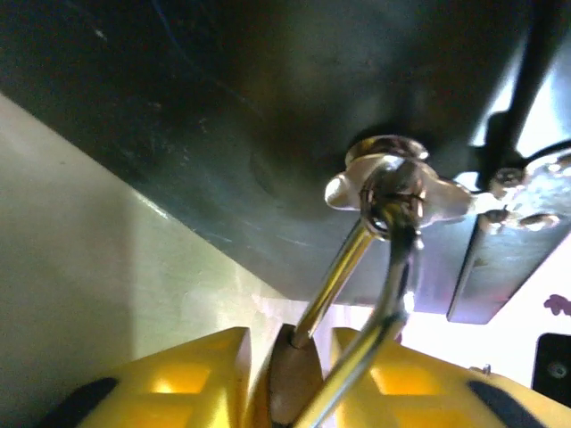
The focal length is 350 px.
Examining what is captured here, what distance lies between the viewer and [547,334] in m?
0.203

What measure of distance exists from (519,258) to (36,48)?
0.111m

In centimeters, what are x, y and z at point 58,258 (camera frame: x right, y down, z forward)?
(-4.1, 0.8, 6.3)

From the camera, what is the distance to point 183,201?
8.4 centimetres

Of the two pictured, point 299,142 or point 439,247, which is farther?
point 439,247

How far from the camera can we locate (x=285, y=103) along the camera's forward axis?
54 millimetres

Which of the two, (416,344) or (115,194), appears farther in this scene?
(416,344)

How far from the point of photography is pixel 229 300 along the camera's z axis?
0.388 feet

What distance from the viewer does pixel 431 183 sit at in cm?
6.2

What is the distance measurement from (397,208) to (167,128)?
4.2 centimetres

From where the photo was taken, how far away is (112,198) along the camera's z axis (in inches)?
2.90

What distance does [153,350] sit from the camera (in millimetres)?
85

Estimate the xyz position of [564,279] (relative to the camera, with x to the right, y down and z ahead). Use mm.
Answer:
(437, 103, 545)

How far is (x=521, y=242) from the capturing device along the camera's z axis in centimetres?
8.4

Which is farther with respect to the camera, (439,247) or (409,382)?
(439,247)

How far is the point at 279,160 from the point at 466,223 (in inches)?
1.88

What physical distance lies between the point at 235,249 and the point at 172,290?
0.026 m
